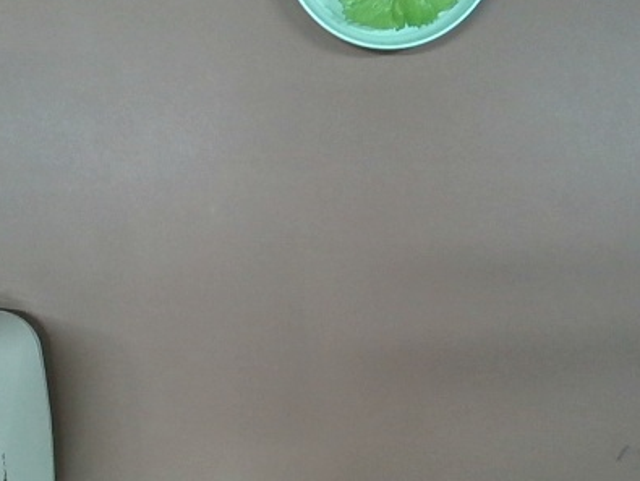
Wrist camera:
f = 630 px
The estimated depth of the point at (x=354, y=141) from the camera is 62 centimeters.
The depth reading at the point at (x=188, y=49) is 61 centimeters.
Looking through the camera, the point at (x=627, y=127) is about 63 centimeters away.
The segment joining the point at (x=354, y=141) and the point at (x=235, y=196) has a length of 13 centimeters.
